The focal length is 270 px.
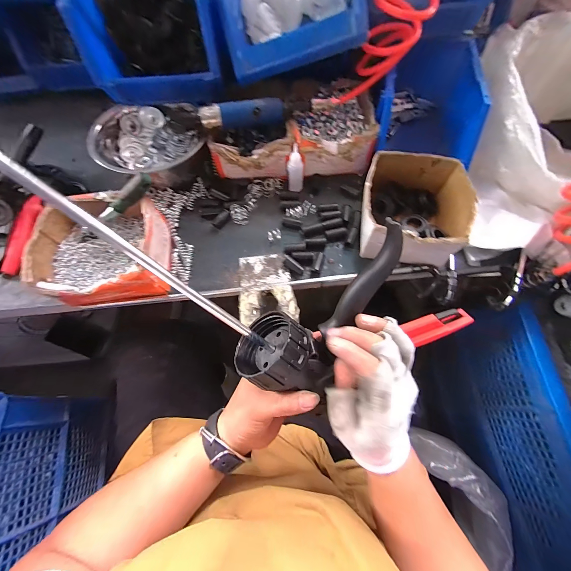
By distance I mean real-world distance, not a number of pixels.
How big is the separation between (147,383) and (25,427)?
0.294 m

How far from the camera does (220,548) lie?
0.215 m

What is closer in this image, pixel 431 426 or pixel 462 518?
pixel 462 518

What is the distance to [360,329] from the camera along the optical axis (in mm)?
222

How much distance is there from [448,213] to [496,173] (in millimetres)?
123

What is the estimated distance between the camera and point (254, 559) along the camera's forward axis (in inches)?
8.32

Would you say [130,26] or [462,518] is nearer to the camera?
[130,26]

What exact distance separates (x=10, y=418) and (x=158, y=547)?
1.508 ft

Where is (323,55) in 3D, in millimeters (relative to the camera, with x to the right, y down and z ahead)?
(55, -332, 382)

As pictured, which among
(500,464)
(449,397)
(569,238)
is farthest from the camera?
(449,397)

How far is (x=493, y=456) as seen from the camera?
0.542m

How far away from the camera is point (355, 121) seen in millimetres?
467

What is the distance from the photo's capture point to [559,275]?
0.372 metres

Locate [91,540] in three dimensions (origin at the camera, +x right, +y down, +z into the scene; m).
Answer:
(-0.186, 0.245, 0.254)

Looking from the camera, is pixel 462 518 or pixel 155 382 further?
pixel 462 518

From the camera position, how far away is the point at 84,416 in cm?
62.9

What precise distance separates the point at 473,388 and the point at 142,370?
2.221 feet

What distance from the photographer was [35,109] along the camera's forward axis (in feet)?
2.042

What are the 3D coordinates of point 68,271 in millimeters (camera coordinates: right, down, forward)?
(-306, -20, 375)

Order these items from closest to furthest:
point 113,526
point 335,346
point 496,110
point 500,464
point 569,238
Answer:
point 335,346 → point 113,526 → point 569,238 → point 496,110 → point 500,464

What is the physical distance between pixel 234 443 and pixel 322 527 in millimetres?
107

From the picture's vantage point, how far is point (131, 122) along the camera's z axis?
1.546ft

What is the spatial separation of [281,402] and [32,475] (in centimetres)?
59.6
